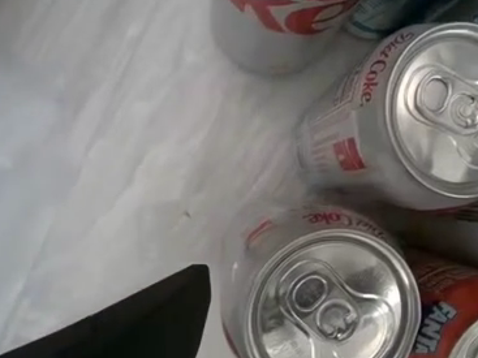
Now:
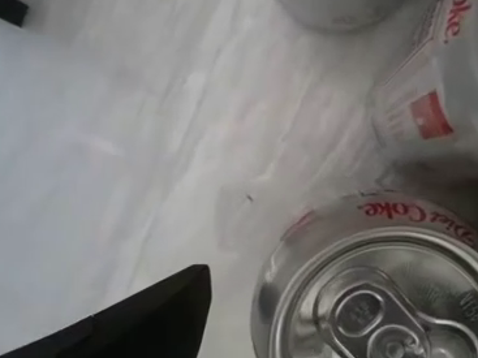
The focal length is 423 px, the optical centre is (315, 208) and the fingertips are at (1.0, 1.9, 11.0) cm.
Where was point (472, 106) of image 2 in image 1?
[378, 151]
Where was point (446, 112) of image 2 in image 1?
[360, 154]
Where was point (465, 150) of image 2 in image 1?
[373, 181]
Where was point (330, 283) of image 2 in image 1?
[288, 272]
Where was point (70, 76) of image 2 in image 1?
[11, 94]
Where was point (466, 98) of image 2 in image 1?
[375, 145]
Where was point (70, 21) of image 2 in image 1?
[10, 41]
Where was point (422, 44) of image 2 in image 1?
[344, 103]
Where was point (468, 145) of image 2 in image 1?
[375, 178]
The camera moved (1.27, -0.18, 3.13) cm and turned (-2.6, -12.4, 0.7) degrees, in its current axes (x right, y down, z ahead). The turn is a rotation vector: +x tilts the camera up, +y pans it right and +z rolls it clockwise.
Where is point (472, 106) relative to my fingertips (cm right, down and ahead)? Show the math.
Same point in image 1: (378, 151)
Lens distortion: small
With the camera's turn undone = (378, 151) rotated by (2.6, 12.4, -0.7) degrees = (476, 126)
Shift in y = 126 − 106 = 20 px
Pixels from centre = 126 − 208 = -82 px
Depth = (focal length × move down − pixels from centre × move ahead) / shift = (423 × (-0.18) − (-82) × 3.13) / 20 = (-76.14 − (-256.66)) / 20 = 180.52 / 20 = 9.0 cm
Right of the camera = (x − centre x) × depth / focal length = (472 − 315) × 9.0 / 423 = 3.3 cm
Down from the camera = (y − centre y) × depth / focal length = (106 − 208) × 9.0 / 423 = -2.2 cm
From the fingertips = (right, down, depth) − fingertips = (3.3, -2.2, 9.0) − (1.0, 1.9, 11.0) = (2.3, -4.1, -2.0) cm
Between the fingers? no
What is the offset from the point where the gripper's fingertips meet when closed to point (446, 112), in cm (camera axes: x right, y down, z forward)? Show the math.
Same point in image 1: (360, 154)
Lens distortion: small
With the camera's turn undone = (360, 154) rotated by (2.6, 12.4, -0.7) degrees = (456, 130)
Shift in y = 130 − 112 = 18 px
Pixels from centre = 130 − 208 = -78 px
Depth = (focal length × move down − pixels from centre × move ahead) / shift = (423 × (-0.18) − (-78) × 3.13) / 18 = (-76.14 − (-244.14)) / 18 = 168 / 18 = 9.3 cm
Right of the camera = (x − centre x) × depth / focal length = (446 − 315) × 9.3 / 423 = 2.9 cm
Down from the camera = (y − centre y) × depth / focal length = (112 − 208) × 9.3 / 423 = -2.1 cm
From the fingertips = (right, down, depth) − fingertips = (2.9, -2.1, 9.3) − (1.0, 1.9, 11.0) = (1.9, -4.0, -1.7) cm
Between the fingers? no
